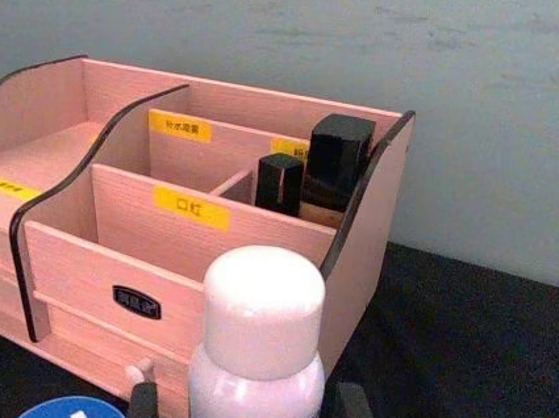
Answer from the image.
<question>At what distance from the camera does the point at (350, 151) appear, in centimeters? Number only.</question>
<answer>26</answer>
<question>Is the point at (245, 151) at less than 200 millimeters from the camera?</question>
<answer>no</answer>
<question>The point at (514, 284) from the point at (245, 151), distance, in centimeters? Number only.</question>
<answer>24</answer>
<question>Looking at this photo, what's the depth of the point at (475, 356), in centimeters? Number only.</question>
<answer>34</answer>
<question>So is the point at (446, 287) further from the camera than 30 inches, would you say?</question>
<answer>no</answer>
